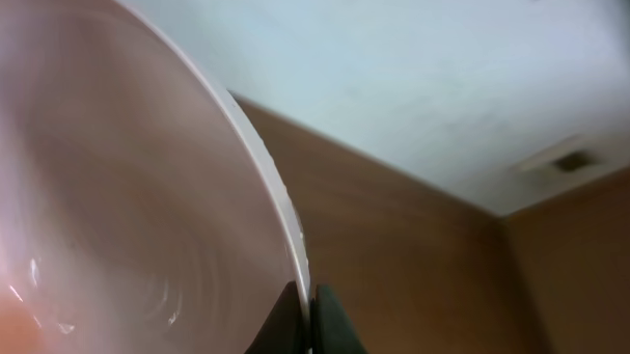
Prompt: Give me the direct distance from the surface at column 311, row 214 to the surface at column 92, row 175. Round it. Reply in plain English.
Response: The vector from the surface at column 311, row 214 to the surface at column 92, row 175 has a length of 0.34 meters.

Prompt: Any idea how far the surface at column 586, row 145 is from the surface at column 258, row 229? Round it. Reply in plain English.
Response: The direct distance between the surface at column 586, row 145 and the surface at column 258, row 229 works out to 0.77 meters.

Prompt: In the actual world, the surface at column 272, row 23 is how far from the surface at column 114, row 9? Round it. Reply in plain English.
Response: The actual distance between the surface at column 272, row 23 and the surface at column 114, row 9 is close to 0.31 meters.

